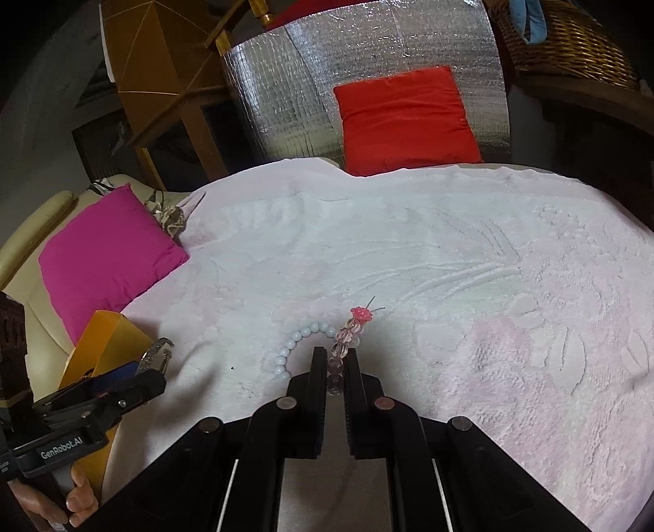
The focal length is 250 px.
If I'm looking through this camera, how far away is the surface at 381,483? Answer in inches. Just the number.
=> 4.7
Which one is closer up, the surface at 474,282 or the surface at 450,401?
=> surface at 450,401
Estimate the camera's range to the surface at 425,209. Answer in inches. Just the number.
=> 13.3
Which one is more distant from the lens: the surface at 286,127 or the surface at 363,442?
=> surface at 286,127
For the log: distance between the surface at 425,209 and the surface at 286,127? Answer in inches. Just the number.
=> 30.9
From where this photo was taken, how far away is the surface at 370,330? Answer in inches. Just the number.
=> 8.2
